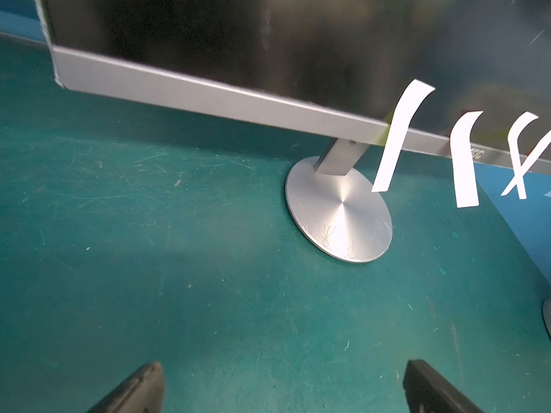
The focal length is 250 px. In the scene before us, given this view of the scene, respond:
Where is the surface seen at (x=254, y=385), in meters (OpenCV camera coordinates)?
(-0.019, 0.164, 0.239)

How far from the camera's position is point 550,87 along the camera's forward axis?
186 millimetres

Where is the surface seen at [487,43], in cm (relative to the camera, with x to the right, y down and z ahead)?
(12.9, -9.3, 15.0)

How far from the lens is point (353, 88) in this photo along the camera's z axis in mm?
159

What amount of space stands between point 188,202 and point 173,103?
0.623 ft

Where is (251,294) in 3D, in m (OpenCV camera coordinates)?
(-0.026, 0.094, 0.282)

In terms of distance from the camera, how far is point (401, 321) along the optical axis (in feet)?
1.07

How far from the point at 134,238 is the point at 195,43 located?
0.21m

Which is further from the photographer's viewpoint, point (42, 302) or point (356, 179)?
point (356, 179)

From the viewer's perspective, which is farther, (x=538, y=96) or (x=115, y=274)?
(x=115, y=274)

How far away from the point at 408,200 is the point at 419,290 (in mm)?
170

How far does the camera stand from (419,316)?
341 mm

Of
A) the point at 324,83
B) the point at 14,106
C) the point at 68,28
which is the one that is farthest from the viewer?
the point at 14,106

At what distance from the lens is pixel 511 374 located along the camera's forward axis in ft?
1.12

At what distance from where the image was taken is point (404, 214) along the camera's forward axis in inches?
17.36

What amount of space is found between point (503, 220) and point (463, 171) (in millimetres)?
517

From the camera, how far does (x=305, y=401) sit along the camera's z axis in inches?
9.64

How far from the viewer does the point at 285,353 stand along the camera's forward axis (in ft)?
0.86

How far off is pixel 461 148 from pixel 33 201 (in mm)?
399

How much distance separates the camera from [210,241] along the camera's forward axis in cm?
30.0

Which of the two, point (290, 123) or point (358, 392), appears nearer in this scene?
point (290, 123)

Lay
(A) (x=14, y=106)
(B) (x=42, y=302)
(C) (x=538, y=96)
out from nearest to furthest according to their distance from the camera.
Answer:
1. (C) (x=538, y=96)
2. (B) (x=42, y=302)
3. (A) (x=14, y=106)

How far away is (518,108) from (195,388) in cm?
35.3
